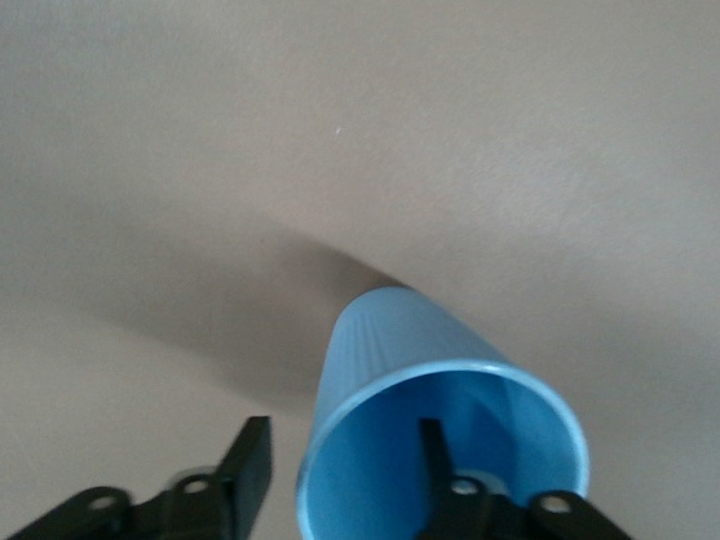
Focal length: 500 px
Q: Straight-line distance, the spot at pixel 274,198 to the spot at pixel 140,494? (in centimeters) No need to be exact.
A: 16
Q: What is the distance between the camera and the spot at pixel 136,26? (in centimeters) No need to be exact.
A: 19
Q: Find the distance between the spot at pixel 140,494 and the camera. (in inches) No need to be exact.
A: 9
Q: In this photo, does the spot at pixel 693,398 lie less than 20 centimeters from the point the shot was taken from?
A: no
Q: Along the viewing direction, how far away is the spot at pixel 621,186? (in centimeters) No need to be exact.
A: 22
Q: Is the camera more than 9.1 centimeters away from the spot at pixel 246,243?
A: yes
